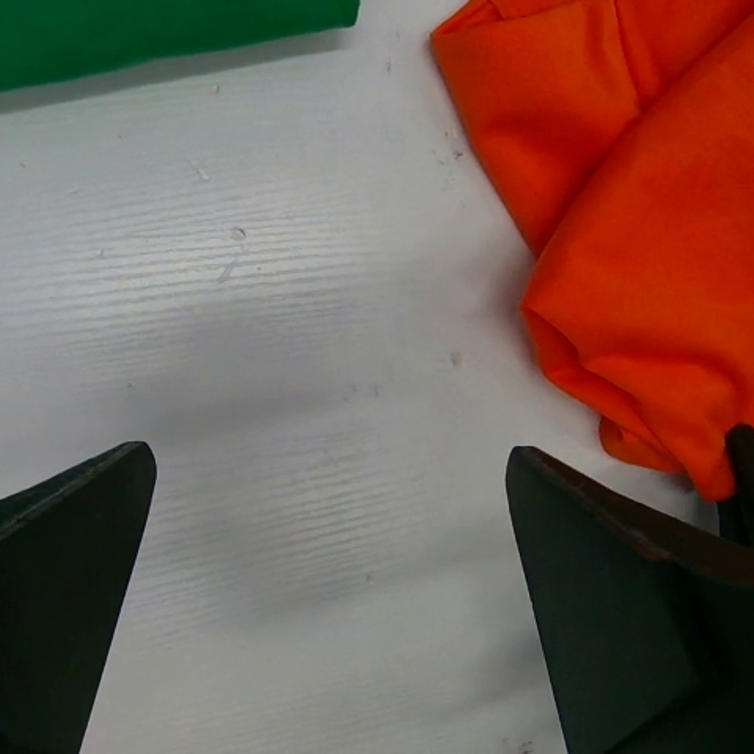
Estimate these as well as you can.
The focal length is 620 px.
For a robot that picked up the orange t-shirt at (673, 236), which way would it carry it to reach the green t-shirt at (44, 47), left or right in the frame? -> left
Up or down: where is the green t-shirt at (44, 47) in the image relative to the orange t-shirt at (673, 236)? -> up
